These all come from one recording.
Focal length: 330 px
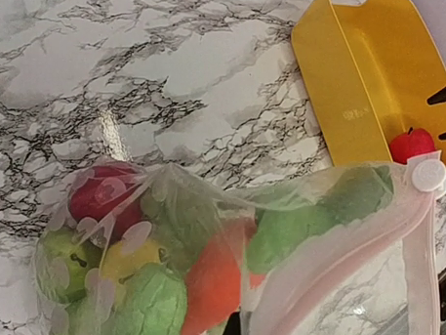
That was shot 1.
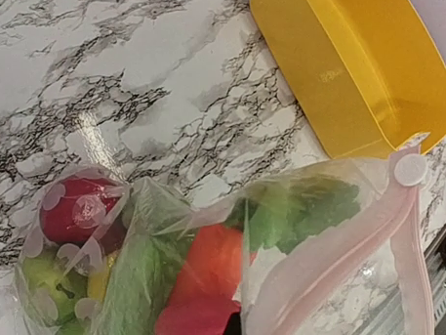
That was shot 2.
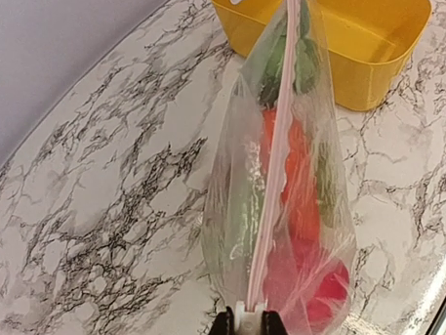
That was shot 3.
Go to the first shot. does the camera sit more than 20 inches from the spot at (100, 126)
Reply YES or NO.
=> NO.
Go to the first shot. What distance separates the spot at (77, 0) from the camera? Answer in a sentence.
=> The z-distance from the camera to the spot at (77, 0) is 14.0 inches.
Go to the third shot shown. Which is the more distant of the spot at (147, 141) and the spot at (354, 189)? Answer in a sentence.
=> When the spot at (147, 141) and the spot at (354, 189) are compared by camera distance, the farther is the spot at (147, 141).
